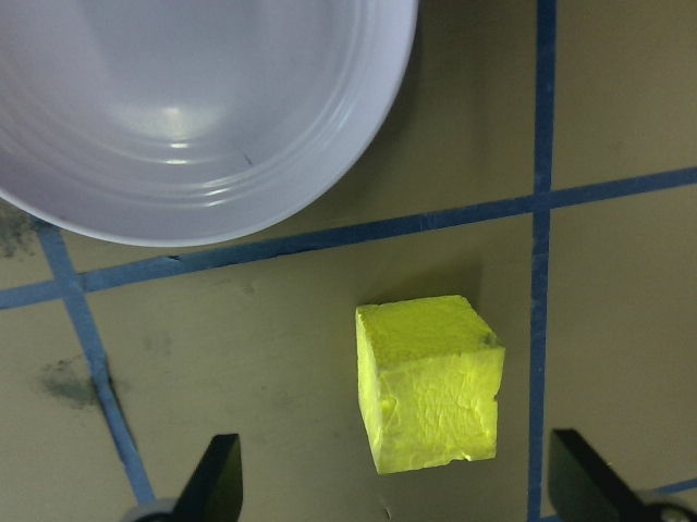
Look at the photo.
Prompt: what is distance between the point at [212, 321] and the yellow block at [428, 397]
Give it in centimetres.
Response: 11cm

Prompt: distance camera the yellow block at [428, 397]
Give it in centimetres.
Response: 23cm

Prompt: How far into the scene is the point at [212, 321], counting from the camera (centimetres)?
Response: 26cm

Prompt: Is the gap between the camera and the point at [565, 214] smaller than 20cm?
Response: no

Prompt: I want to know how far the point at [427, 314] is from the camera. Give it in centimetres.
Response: 26cm

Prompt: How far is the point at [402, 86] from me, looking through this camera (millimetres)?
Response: 232mm

